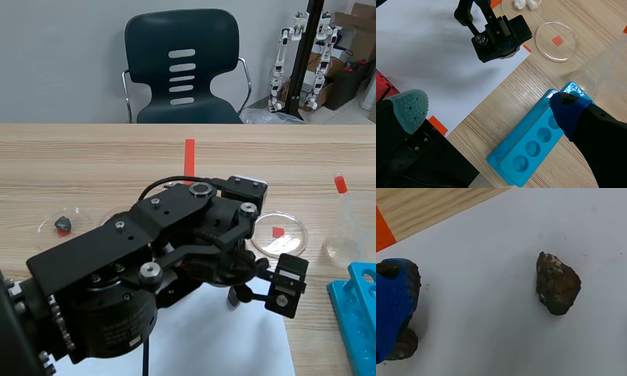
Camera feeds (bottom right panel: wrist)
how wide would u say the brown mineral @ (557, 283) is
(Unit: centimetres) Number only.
1.9
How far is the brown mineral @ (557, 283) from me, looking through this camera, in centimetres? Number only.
13.4
